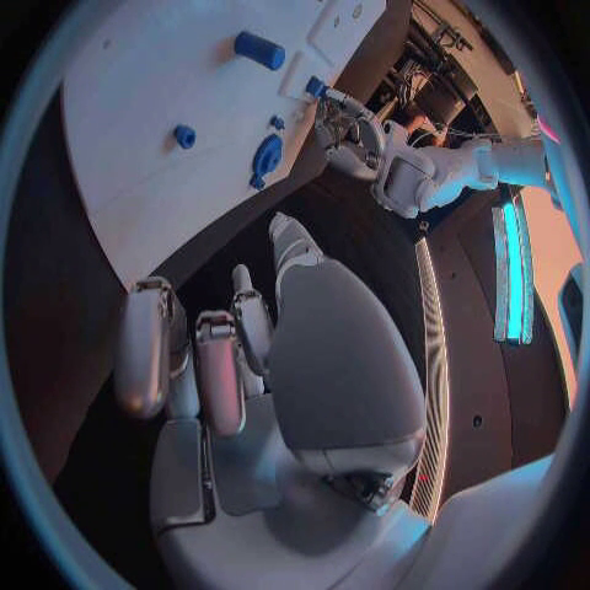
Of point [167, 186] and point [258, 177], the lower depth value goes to point [167, 186].
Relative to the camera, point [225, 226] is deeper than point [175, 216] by 14.2 centimeters.
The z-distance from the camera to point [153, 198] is 10.8 centimeters.
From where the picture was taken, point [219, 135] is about 12.9 centimeters away.
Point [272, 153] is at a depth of 22.0 centimeters.
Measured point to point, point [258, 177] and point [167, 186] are 15.6 centimeters apart.
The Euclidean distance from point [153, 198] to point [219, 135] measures 8.1 centimeters.
